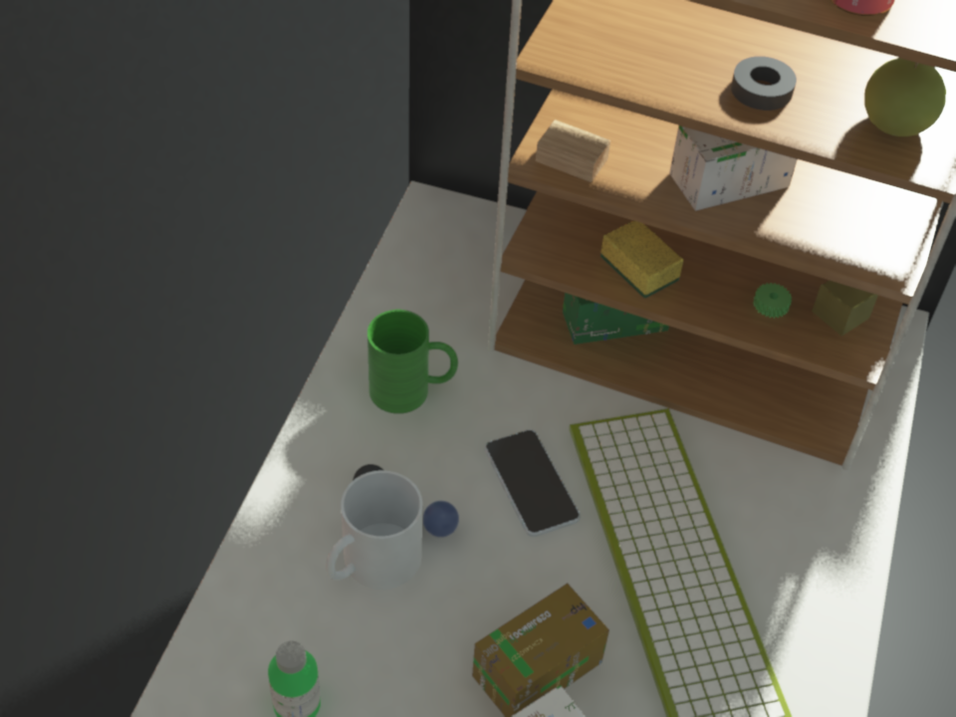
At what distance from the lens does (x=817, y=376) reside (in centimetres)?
180.1

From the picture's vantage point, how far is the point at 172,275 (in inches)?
116.04

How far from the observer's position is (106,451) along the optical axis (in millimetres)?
2650

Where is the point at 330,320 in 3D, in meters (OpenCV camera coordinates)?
(-0.305, -0.079, 2.885)

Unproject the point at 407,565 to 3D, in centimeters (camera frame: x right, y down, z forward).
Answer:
(-7.9, 23.2, 157.0)

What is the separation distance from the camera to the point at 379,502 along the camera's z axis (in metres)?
1.607

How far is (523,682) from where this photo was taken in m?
1.440

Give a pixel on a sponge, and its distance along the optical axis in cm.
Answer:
(641,258), 166.5 cm

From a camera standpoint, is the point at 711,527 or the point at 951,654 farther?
the point at 951,654

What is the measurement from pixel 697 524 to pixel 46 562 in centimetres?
134.2

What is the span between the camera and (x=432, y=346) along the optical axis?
169.9 cm

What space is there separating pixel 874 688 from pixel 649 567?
38.84 inches

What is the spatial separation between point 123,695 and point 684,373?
3.765 feet

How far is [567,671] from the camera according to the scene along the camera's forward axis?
1.487m

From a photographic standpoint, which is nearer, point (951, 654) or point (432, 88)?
point (432, 88)

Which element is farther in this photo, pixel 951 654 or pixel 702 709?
pixel 951 654

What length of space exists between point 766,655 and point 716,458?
0.911 ft

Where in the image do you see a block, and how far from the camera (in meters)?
(573, 150), 1.570 meters

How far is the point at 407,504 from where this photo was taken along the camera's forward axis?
1592 millimetres
